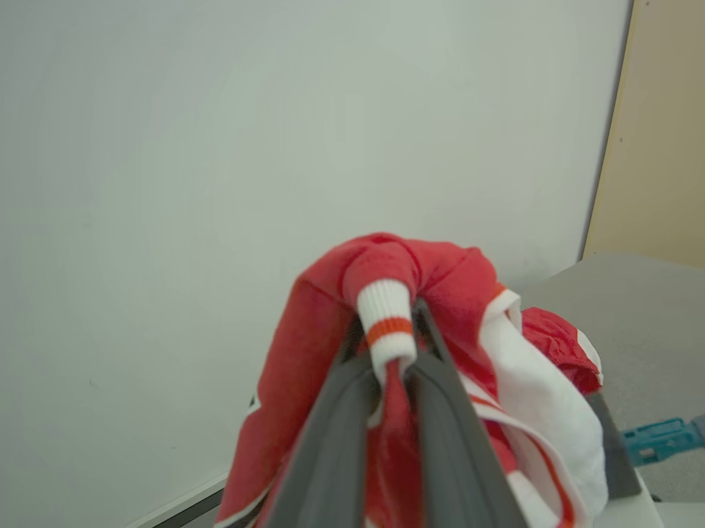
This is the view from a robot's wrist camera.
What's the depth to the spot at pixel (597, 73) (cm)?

That's 127.1 cm.

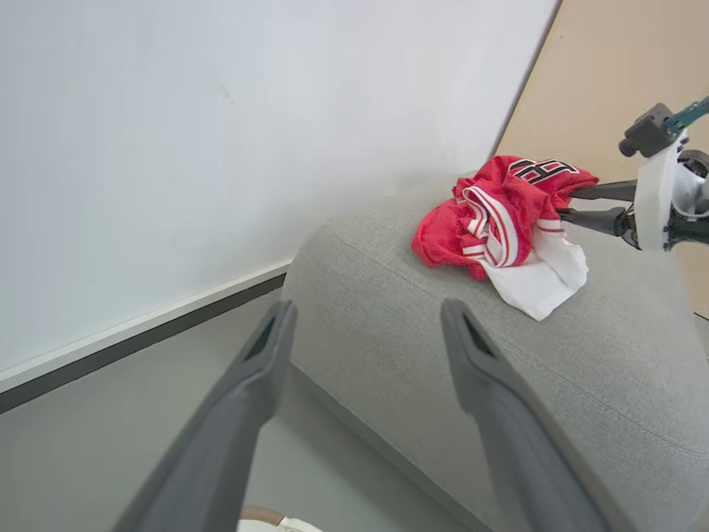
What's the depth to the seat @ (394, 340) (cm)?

That's 42.9 cm.

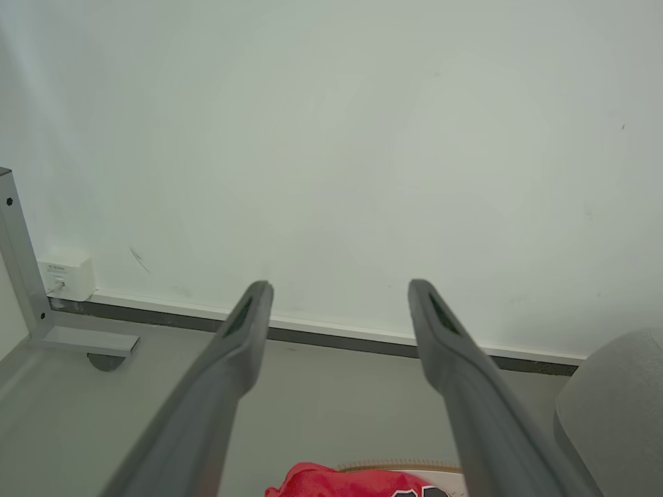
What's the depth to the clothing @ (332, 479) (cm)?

That's 37.7 cm.

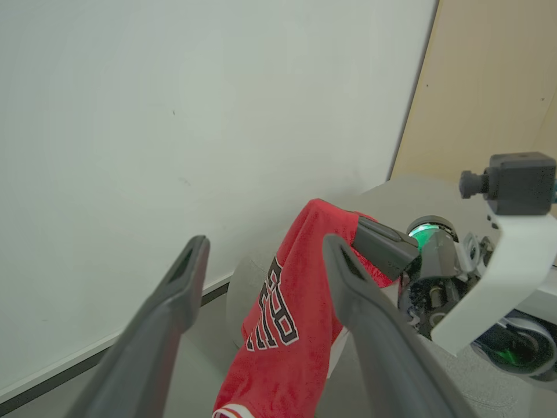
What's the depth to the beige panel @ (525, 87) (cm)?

That's 122.4 cm.

